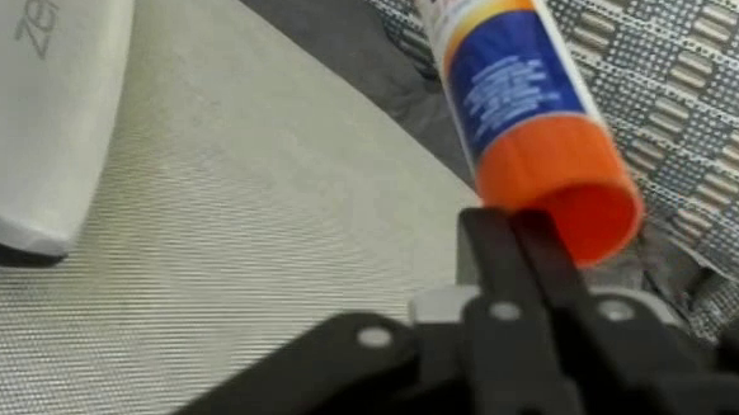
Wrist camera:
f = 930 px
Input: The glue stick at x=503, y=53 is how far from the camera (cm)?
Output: 18.7 cm
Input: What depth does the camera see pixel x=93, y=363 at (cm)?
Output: 24.8 cm
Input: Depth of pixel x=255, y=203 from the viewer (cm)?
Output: 31.8 cm
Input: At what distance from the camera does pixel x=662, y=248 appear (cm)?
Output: 89.7 cm
